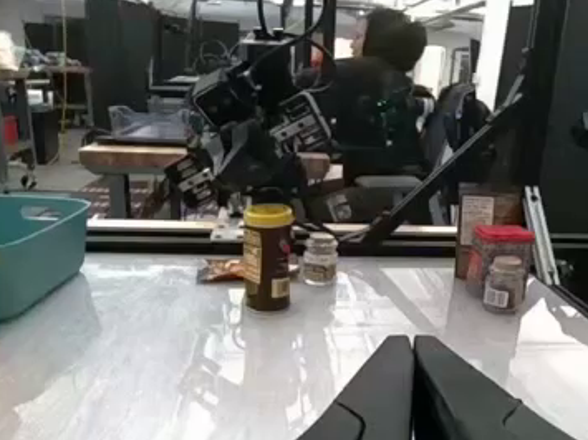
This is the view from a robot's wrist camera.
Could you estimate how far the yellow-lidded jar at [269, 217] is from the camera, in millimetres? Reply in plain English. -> The z-distance from the camera to the yellow-lidded jar at [269, 217] is 535 millimetres.
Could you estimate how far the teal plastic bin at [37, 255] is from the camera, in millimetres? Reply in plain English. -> The z-distance from the camera to the teal plastic bin at [37, 255] is 529 millimetres.
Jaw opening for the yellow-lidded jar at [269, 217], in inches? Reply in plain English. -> For the yellow-lidded jar at [269, 217], the width is 1.8 inches.
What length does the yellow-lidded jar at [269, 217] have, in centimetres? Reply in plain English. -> Measured end to end, the yellow-lidded jar at [269, 217] is approximately 11.1 centimetres.
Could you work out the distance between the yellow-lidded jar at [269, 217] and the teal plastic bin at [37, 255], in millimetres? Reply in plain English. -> The Euclidean distance from the yellow-lidded jar at [269, 217] to the teal plastic bin at [37, 255] measures 233 millimetres.
